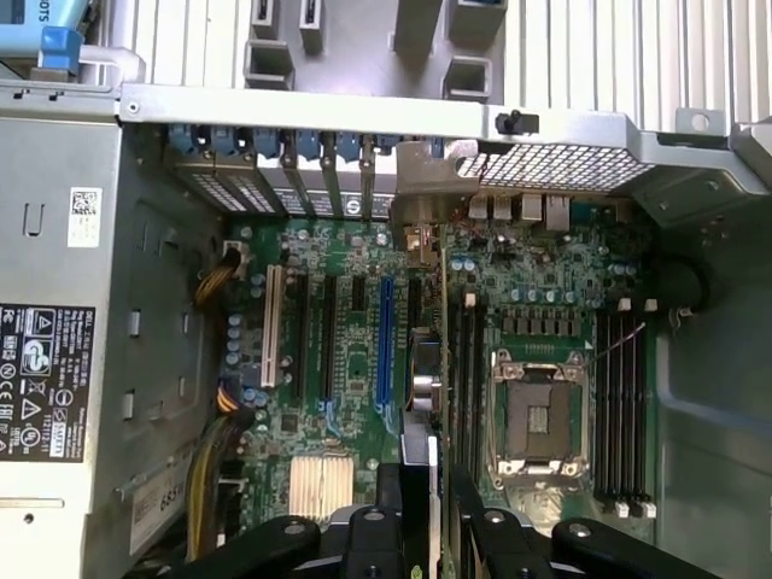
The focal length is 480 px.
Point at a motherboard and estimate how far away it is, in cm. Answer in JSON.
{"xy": [333, 310], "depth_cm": 33.9}
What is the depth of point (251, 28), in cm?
36.4
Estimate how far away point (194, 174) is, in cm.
25.6
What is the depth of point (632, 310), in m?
0.351
